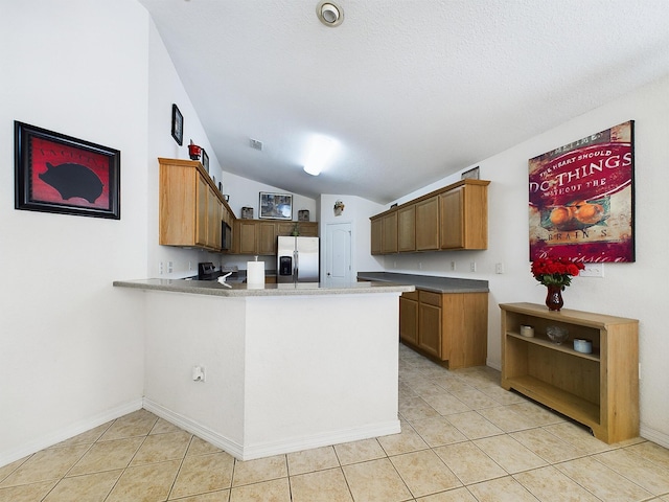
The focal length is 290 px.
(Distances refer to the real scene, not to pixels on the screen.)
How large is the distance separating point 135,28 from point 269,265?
4.72m

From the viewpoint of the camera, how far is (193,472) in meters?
1.57

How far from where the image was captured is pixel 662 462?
1.68 meters

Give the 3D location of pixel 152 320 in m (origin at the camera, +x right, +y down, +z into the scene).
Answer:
(-1.43, 0.54, 2.25)

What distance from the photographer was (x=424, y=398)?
8.09ft

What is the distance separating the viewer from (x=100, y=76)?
2.07 m

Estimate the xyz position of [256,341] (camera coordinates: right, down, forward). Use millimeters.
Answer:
(-464, 539, 1711)

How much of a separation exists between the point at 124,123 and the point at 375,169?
3.11 m

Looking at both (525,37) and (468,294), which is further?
(468,294)

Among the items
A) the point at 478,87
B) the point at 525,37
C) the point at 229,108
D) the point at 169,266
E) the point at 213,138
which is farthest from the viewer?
the point at 213,138

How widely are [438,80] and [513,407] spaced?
2.69 meters

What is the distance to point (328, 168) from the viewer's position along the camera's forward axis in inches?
182

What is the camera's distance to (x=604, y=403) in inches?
73.6

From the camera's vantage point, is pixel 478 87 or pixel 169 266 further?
pixel 169 266

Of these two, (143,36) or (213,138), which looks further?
(213,138)

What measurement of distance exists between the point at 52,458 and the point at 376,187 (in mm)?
4828

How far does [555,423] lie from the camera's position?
2.10m

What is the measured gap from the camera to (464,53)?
77.4 inches

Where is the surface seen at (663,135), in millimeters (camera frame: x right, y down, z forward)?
(2104, -739, 1838)

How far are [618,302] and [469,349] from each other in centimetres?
144

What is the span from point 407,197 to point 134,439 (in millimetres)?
4681

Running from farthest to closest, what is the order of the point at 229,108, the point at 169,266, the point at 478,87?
the point at 229,108, the point at 169,266, the point at 478,87

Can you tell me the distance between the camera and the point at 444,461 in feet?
5.48
